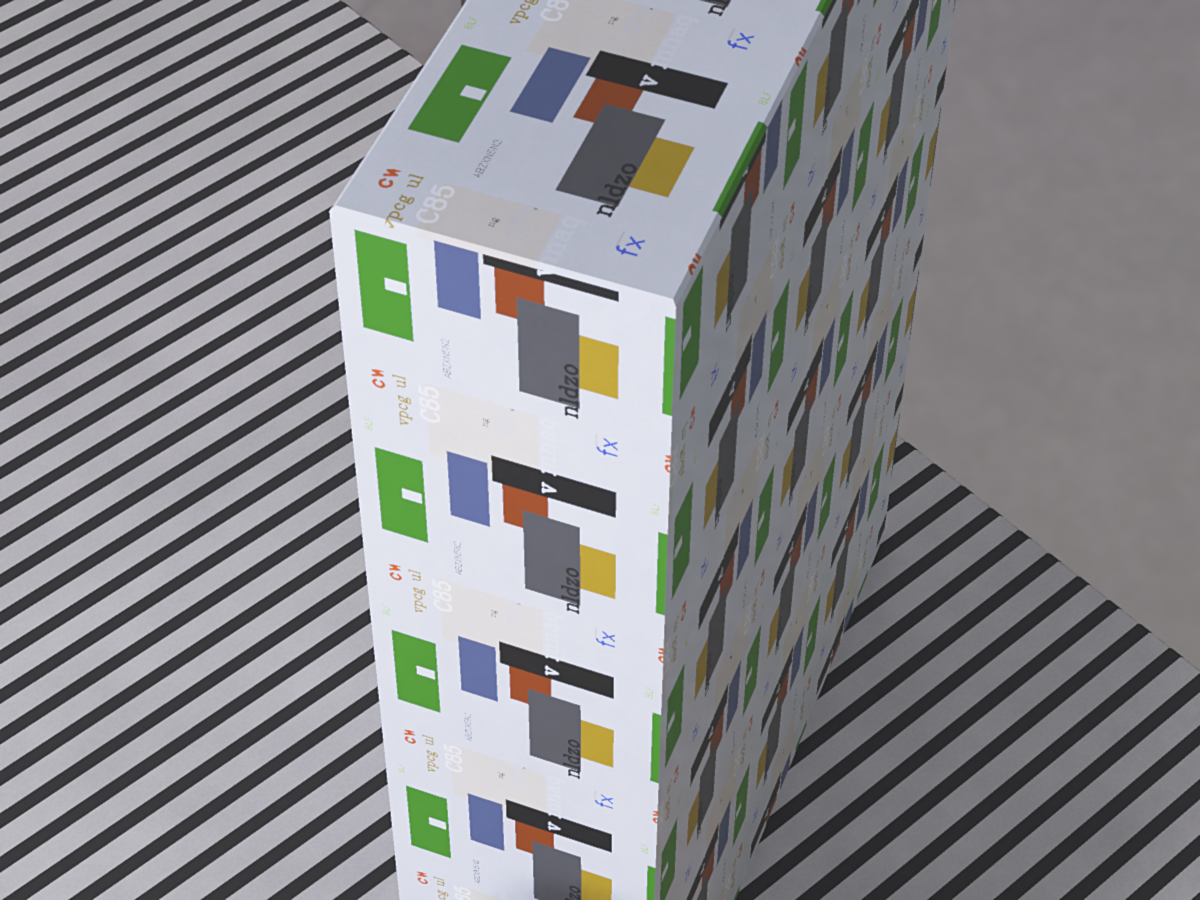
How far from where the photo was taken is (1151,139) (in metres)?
1.843

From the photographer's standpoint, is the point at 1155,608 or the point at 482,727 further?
the point at 1155,608

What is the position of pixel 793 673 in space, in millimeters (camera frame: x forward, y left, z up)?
(650, -48, -55)

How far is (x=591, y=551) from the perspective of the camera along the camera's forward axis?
0.471 metres

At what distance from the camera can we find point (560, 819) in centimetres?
54.1

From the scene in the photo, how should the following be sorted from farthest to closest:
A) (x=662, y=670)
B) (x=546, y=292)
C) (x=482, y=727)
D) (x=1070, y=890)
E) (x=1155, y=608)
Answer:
(x=1155, y=608) → (x=1070, y=890) → (x=482, y=727) → (x=662, y=670) → (x=546, y=292)

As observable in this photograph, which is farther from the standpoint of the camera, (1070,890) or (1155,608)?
(1155,608)

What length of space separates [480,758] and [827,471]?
123 millimetres

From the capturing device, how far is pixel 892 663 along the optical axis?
714 millimetres

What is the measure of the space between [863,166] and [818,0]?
8.3 cm

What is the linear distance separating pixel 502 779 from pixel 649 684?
0.058 m

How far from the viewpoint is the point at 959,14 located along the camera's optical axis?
193.1 centimetres

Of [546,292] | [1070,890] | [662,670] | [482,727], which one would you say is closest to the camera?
[546,292]

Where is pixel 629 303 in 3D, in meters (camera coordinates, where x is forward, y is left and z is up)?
(0.420, -0.005, 0.023)

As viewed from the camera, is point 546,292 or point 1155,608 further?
point 1155,608

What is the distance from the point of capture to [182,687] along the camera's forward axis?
0.708 m

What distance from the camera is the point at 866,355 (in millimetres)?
619

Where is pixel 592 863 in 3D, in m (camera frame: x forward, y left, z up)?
(0.549, 0.002, -0.086)

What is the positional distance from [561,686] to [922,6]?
0.166 m

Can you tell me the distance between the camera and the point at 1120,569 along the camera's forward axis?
5.223ft

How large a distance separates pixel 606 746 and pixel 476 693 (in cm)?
2.8

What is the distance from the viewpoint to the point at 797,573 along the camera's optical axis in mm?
611

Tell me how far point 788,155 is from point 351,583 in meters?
0.297
